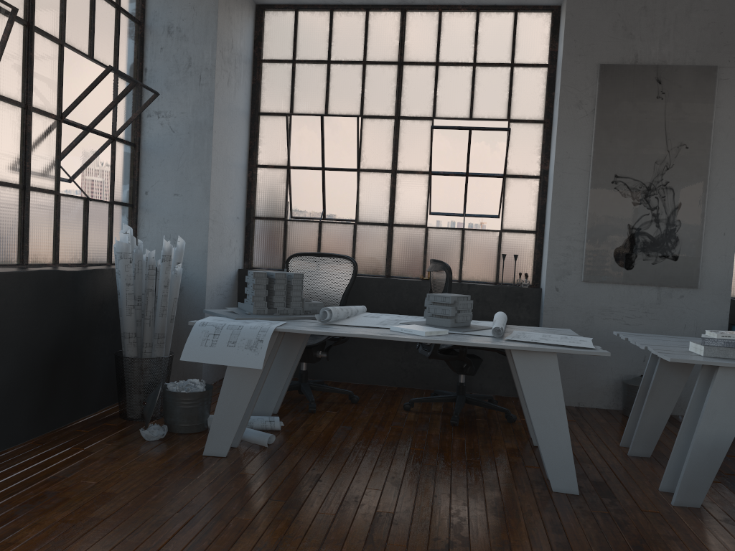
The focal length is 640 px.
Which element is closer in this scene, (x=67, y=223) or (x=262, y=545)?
(x=262, y=545)

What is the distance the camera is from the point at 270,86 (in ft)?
18.0

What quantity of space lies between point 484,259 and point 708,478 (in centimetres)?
270

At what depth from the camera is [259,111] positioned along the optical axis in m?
5.52

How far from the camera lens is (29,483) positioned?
279cm

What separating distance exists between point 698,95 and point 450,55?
6.30 ft

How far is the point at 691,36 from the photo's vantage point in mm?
4713

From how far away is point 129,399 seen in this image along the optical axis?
12.5 ft

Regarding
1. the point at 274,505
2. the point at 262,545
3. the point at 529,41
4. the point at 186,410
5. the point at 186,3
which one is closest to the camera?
the point at 262,545

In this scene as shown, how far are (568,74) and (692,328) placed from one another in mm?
2148

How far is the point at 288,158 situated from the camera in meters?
5.47

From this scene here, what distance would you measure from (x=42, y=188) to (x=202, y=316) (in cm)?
147

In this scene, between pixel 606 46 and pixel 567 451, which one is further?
pixel 606 46

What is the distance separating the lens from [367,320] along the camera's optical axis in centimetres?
374

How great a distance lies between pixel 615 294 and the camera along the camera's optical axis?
488 centimetres

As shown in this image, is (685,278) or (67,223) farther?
(685,278)

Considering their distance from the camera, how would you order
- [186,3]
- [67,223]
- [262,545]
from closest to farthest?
[262,545] → [67,223] → [186,3]

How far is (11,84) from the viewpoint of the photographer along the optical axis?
3.45 metres

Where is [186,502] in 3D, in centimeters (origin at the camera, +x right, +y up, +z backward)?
(-76, -88, -268)

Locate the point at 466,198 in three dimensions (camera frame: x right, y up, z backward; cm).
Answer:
(85, 82, -548)

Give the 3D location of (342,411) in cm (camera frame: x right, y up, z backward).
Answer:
(-18, -81, -437)

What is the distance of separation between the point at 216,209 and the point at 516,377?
101 inches

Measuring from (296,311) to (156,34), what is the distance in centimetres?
253
